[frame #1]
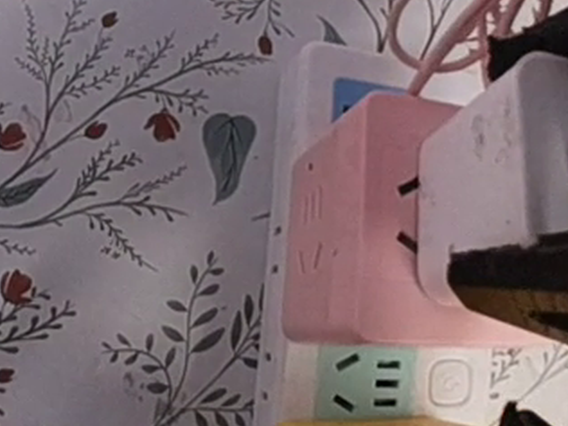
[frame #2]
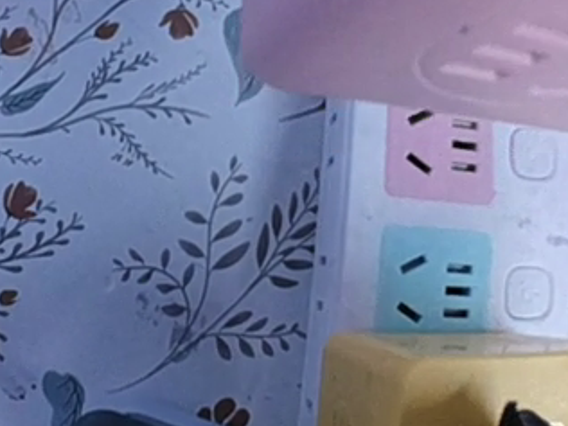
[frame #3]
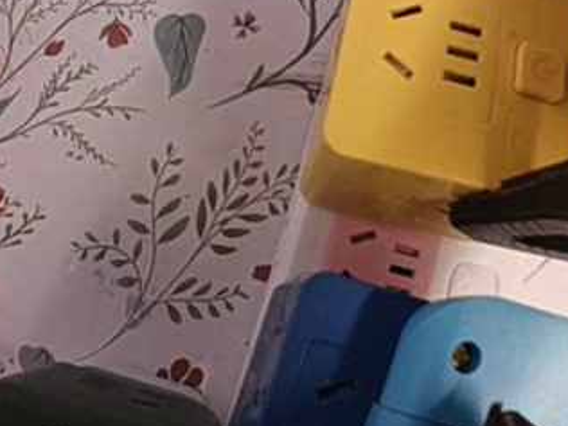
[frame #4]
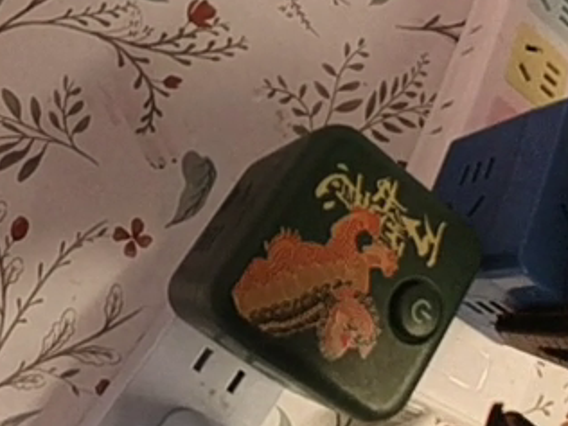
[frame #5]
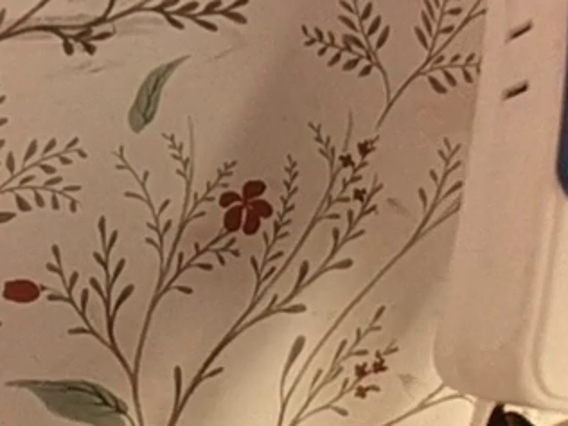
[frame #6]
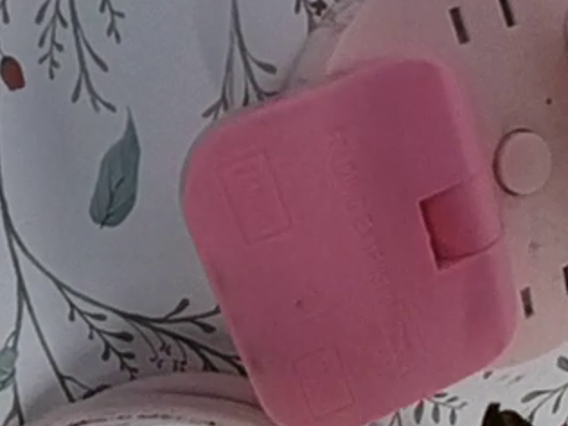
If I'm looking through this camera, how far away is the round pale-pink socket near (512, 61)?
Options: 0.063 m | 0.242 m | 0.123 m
0.123 m
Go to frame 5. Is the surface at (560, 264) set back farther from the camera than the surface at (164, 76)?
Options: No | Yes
No
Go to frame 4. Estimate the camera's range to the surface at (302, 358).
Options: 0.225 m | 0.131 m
0.131 m
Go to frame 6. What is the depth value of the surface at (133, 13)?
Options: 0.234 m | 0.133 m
0.133 m
